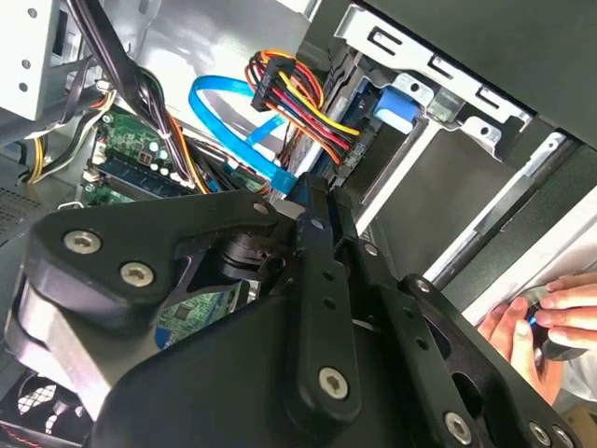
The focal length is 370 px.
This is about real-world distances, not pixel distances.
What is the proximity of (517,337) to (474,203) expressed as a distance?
0.252 meters

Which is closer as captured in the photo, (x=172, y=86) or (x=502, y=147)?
(x=502, y=147)

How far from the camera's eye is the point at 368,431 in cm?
6.4

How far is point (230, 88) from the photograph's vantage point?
0.619ft

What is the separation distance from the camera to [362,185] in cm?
17.5

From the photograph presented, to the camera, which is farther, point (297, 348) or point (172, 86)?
point (172, 86)

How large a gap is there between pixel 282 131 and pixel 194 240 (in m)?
0.241

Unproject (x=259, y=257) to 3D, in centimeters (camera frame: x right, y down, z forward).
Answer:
(-1.1, 1.0, 11.1)

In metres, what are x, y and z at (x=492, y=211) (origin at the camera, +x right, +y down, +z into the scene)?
(0.086, -0.005, 0.162)

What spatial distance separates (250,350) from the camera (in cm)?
6.9

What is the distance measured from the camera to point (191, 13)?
27.6 centimetres

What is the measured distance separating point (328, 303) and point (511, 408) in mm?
47

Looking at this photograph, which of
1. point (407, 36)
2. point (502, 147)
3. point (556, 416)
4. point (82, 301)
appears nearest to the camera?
point (82, 301)

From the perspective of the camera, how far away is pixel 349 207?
14.9 cm

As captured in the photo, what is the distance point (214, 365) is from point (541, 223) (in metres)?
0.153

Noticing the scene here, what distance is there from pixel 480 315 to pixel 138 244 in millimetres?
424

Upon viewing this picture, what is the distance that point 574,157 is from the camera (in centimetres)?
14.2

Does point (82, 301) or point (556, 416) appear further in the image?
point (556, 416)

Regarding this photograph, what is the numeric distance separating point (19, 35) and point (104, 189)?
21.2 centimetres

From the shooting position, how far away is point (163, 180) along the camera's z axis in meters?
0.321

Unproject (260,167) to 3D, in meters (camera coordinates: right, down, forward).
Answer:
(-0.015, -0.023, 0.155)

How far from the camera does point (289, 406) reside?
0.060 meters

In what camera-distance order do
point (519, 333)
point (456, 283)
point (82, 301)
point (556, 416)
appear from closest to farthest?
point (82, 301) → point (556, 416) → point (456, 283) → point (519, 333)
